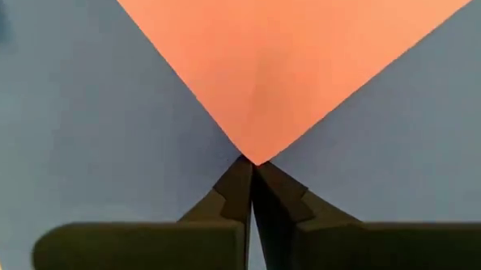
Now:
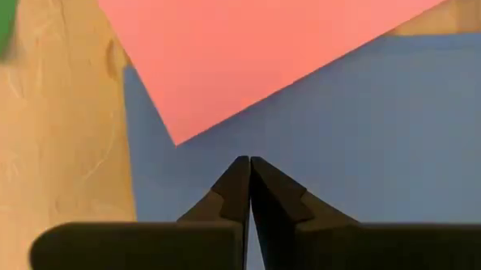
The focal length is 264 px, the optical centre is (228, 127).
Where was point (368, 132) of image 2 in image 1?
[383, 100]
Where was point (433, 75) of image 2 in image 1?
[474, 23]
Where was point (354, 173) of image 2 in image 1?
[362, 150]
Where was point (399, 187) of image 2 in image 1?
[417, 167]
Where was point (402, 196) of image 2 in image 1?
[419, 177]
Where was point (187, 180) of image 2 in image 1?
[156, 161]
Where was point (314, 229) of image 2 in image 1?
on the gripper
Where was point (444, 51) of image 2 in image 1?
out of view
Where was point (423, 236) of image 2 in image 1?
on the gripper
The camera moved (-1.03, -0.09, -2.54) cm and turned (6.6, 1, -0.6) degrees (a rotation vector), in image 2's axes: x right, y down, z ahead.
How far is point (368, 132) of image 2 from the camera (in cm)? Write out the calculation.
In image 1: (383, 100)
Lens distortion: small
Without the rotation = (383, 100) rotated by (-6.6, -1, 0.6) degrees = (376, 132)
Shift in x = 376 - 368 = 8 px, too small to triangulate
Estimated depth ~ 13.0 cm
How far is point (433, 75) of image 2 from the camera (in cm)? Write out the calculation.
In image 1: (474, 23)
Lens distortion: small
Without the rotation = (474, 23) rotated by (-6.6, -1, 0.6) degrees = (458, 60)
Shift in x = 458 - 433 = 25 px
Pixels from centre = 458 - 228 = 230 px
Depth = (focal length * move right - pixels from centre * move ahead) / shift = (264 * (-1.03) - 230 * (-2.54)) / 25 = (-271.92 - (-584.2)) / 25 = 312.28 / 25 = 12.5 cm
